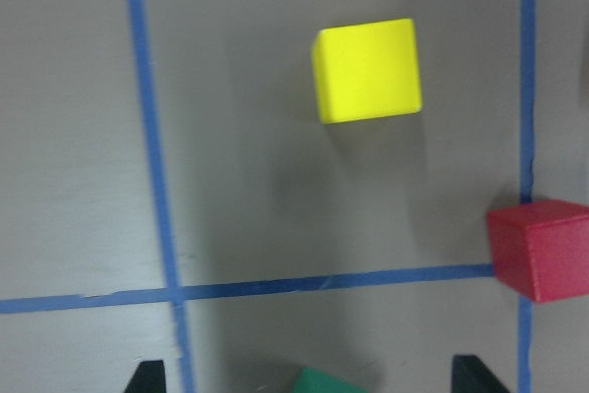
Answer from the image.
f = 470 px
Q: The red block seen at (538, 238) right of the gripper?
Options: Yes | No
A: Yes
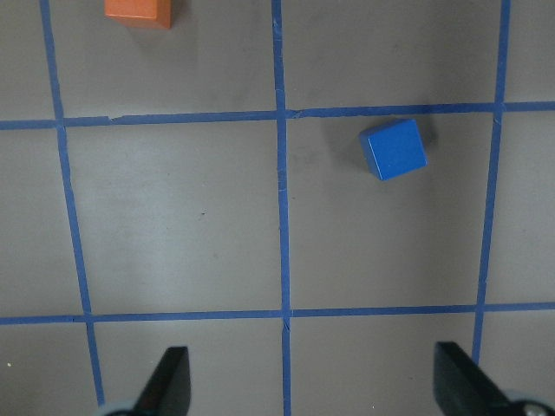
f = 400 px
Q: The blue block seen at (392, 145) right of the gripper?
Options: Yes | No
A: Yes
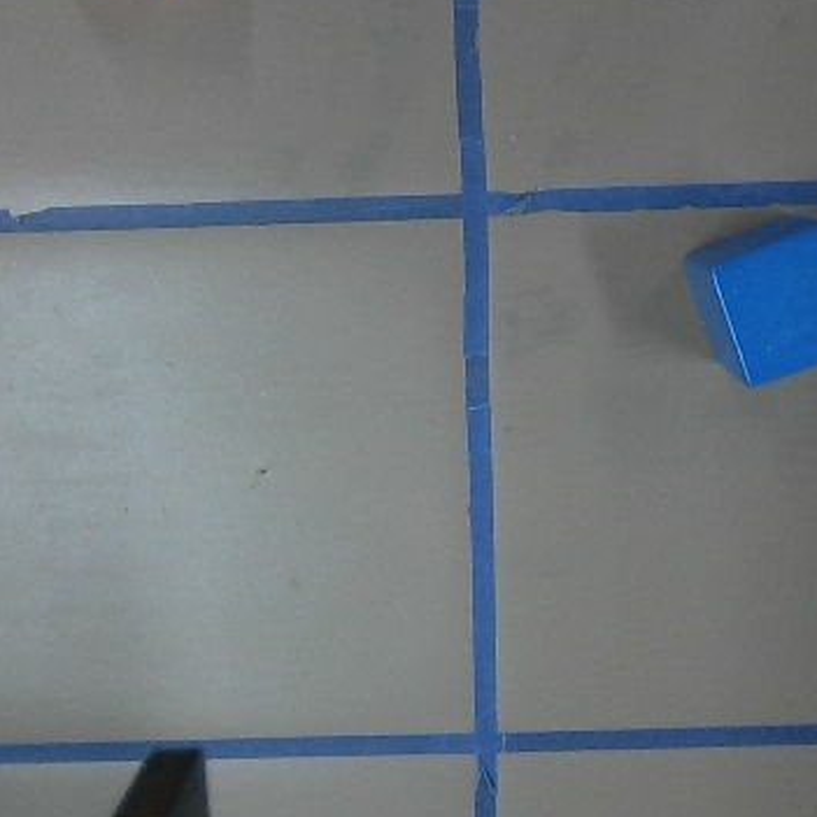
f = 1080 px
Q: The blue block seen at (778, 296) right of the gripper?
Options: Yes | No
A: Yes
